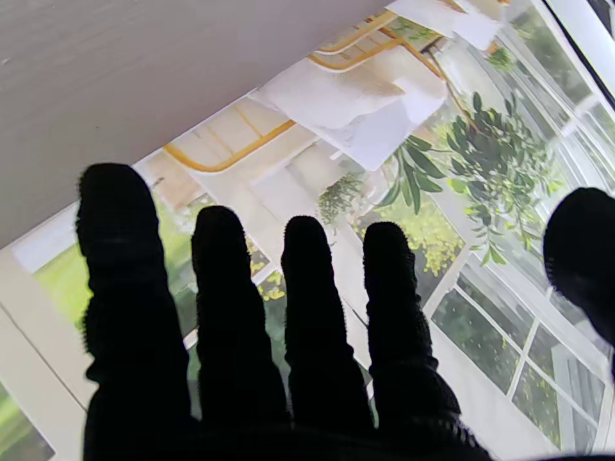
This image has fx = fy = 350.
The estimated depth of the point at (347, 164) from the camera is 560 millimeters.
The distance between the lens and the point at (348, 218) is 541 millimeters.
Looking through the camera, the point at (444, 95) is about 718 millimeters away.
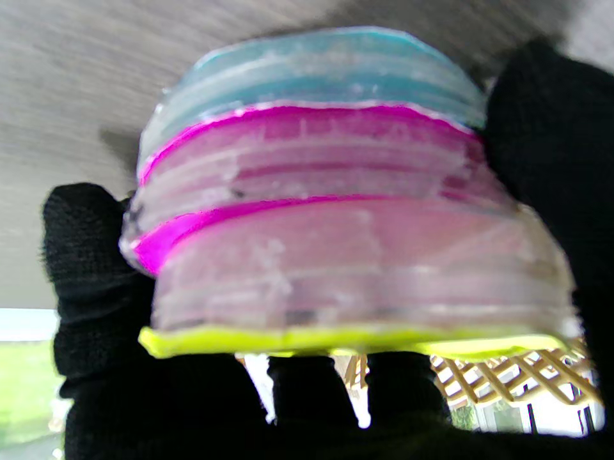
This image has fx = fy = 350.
The estimated depth of the point at (308, 181) from the camera is 58 millimeters.
The distance between the lens and the point at (473, 160) is 65 millimeters.
Looking through the camera, the point at (24, 207) is about 123 millimeters away.
